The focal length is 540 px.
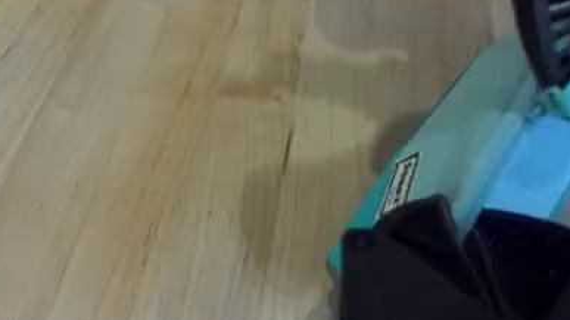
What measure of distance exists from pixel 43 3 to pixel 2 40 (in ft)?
0.125

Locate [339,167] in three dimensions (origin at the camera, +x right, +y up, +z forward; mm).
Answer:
(31, -4, 304)

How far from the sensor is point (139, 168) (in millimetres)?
293

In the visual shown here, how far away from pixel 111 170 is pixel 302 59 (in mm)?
138

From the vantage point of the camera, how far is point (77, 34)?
34.6 centimetres

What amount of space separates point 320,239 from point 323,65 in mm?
126

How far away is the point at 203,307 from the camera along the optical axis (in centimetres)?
25.3

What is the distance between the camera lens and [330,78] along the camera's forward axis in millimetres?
343

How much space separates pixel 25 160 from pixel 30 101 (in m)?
0.040

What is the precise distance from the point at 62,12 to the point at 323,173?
0.651ft

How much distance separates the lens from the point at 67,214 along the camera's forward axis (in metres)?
0.275

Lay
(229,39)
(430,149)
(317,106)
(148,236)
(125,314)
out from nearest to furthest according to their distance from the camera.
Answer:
(430,149) < (125,314) < (148,236) < (317,106) < (229,39)

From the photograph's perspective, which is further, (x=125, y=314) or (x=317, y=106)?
(x=317, y=106)

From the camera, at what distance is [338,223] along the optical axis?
28.3 centimetres

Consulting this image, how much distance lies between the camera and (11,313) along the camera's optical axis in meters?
0.246

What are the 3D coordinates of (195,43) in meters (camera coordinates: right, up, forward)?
(-0.057, 0.074, 0.350)

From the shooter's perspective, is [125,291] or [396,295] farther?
[125,291]

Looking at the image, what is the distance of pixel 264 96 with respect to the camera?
1.082 ft

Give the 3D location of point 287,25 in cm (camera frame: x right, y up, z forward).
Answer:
(0.3, 9.1, 36.8)

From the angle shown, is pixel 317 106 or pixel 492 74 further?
pixel 317 106

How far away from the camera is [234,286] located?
25.9cm

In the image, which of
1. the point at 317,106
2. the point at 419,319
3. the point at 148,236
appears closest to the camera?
the point at 419,319
